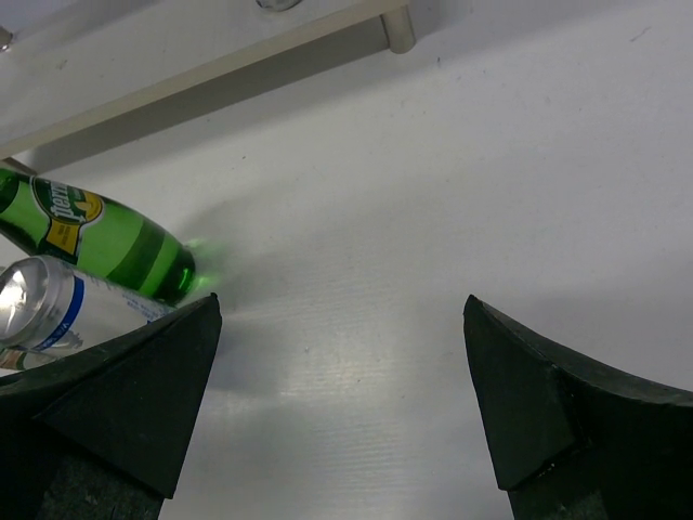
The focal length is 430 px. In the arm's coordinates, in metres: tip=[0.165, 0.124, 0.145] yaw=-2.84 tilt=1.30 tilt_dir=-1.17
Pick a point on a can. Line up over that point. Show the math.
Can: pixel (59, 311)
Going straight down, the gripper lands at: (423, 370)
Error right in the picture ≈ -0.164 m
Error up in the picture ≈ 0.019 m
Picture right, in the arm's axes = (cos(yaw), sin(yaw)) = (cos(-2.84), sin(-2.84)) = (-0.955, -0.297)
Picture up, in the arm's axes = (-sin(yaw), cos(yaw)) = (0.297, -0.955)
Move = error right × picture right + error up × picture up = -0.164 × (-0.955, -0.297) + 0.019 × (0.297, -0.955) = (0.162, 0.031) m
Target = tip + move = (0.165, 0.124) + (0.162, 0.031) = (0.327, 0.155) m
Length of the move = √(0.162² + 0.031²) = 0.165 m
Lined up to begin with (within 0.02 m)? 0.165 ≥ 0.02, so no
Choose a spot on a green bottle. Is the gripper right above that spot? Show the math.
Green bottle: pixel (49, 217)
Going straight down, the gripper lands at: (423, 370)
Error right in the picture ≈ -0.197 m
Error up in the picture ≈ 0.081 m
Picture right, in the arm's axes = (cos(yaw), sin(yaw)) = (cos(-2.84), sin(-2.84)) = (-0.955, -0.297)
Picture up, in the arm's axes = (-sin(yaw), cos(yaw)) = (0.297, -0.955)
Move = error right × picture right + error up × picture up = -0.197 × (-0.955, -0.297) + 0.081 × (0.297, -0.955) = (0.212, -0.019) m
Target = tip + move = (0.165, 0.124) + (0.212, -0.019) = (0.377, 0.105) m
Length of the move = √(0.212² + (-0.019)²) = 0.213 m
Lined up (within 0.02 m)? 0.213 ≥ 0.02, so no
